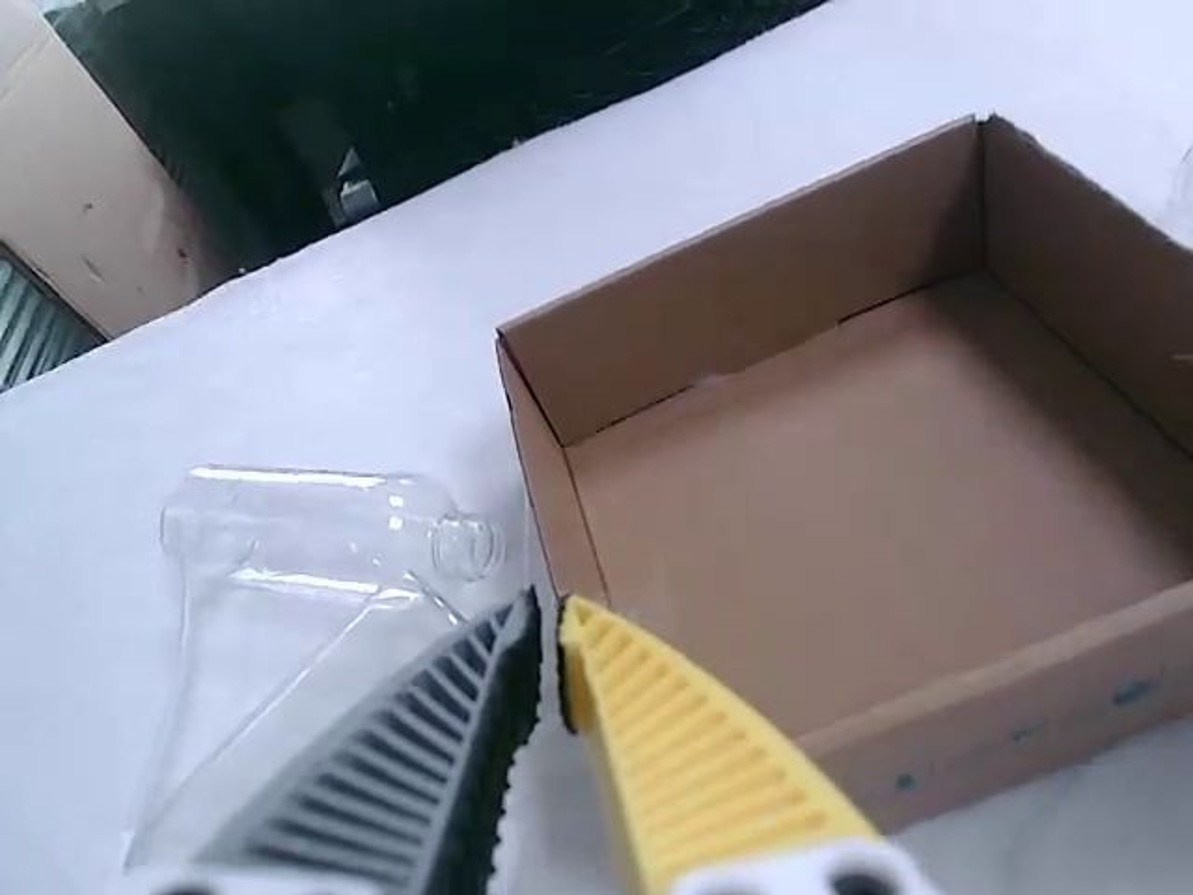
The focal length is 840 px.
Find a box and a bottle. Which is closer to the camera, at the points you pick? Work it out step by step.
Box: at (860, 442), depth ≈ 23.7 cm
Bottle: at (349, 536), depth ≈ 27.9 cm
Compare the depths: 23.7 < 27.9
Closer: box
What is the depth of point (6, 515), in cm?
34.6
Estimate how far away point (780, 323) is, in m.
0.263
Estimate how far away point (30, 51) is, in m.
0.886
